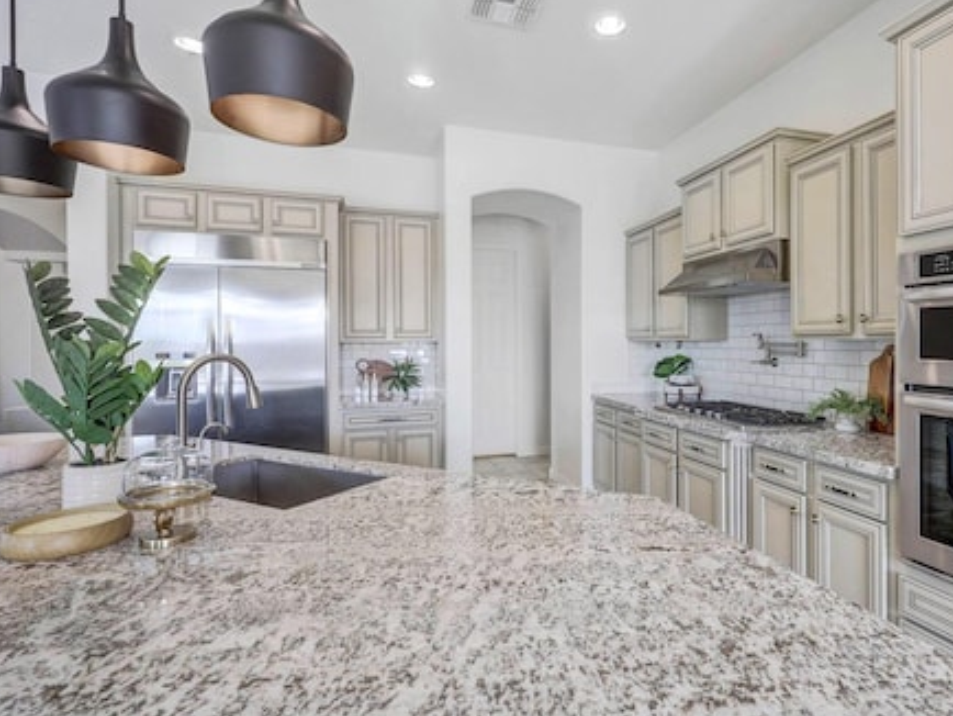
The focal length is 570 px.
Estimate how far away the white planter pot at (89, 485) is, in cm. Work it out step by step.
Edges: (60, 485), (123, 485)
True span ~ 14.8 cm
Span in pixels = 123 - 60 = 63 px
Distance = focal length * true span / span in pixels = 570 * 14.8 / 63 = 133.9 cm
